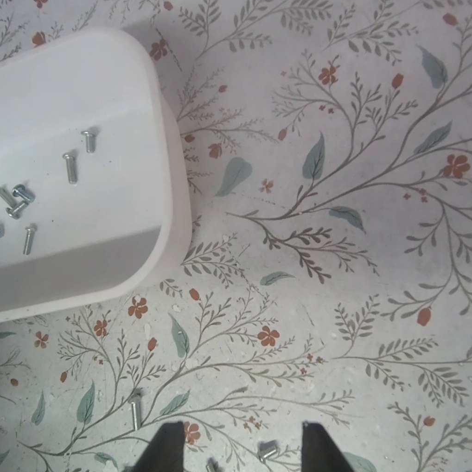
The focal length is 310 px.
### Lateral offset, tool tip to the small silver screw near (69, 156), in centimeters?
14.7 centimetres left

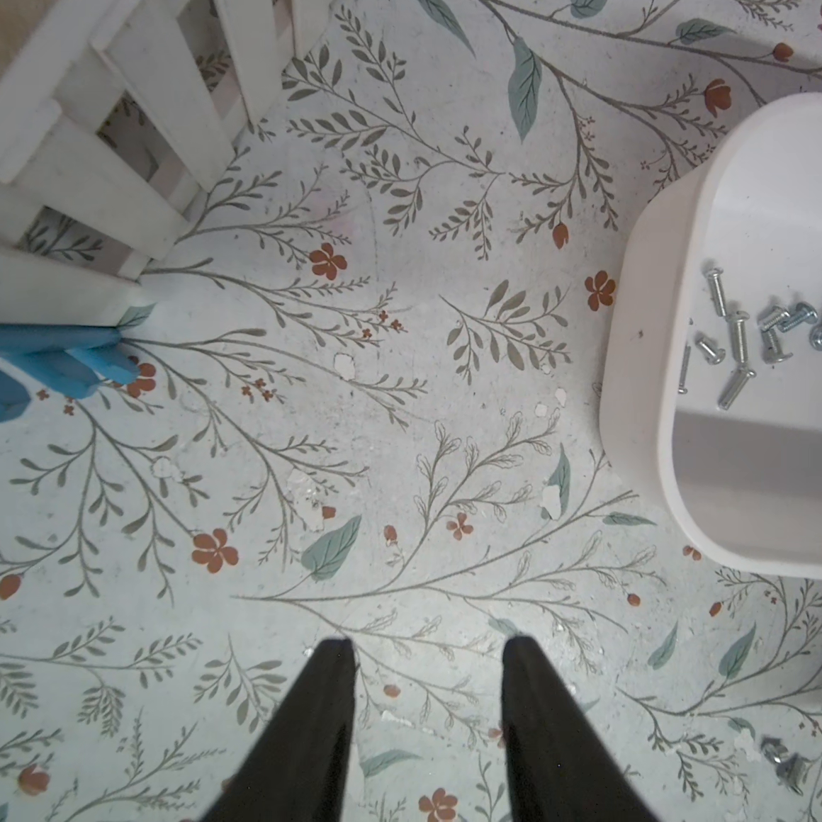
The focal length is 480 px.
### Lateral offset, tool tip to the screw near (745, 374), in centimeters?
15.2 centimetres right

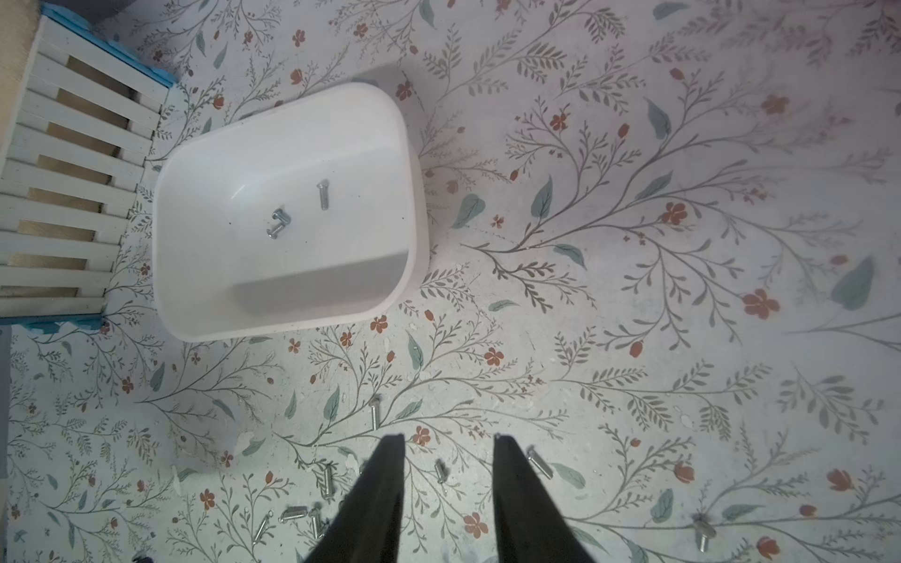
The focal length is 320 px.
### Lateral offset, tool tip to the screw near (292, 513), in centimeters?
14.4 centimetres left

